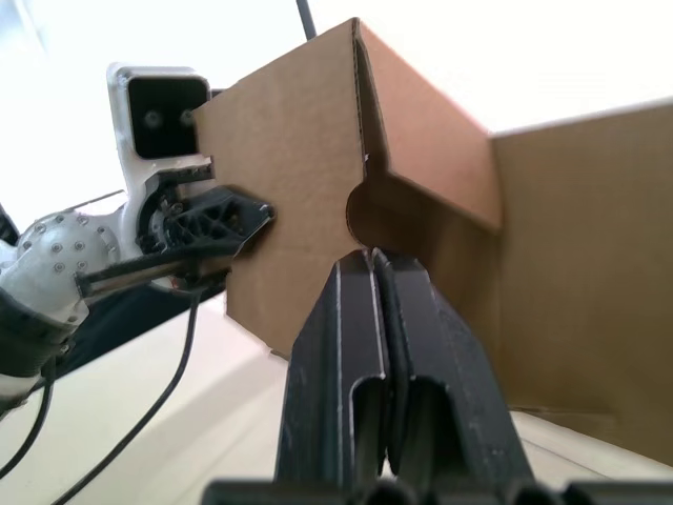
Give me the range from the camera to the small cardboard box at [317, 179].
~11.1 centimetres
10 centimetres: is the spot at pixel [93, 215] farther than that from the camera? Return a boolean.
True
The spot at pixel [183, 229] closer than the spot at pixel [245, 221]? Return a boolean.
False
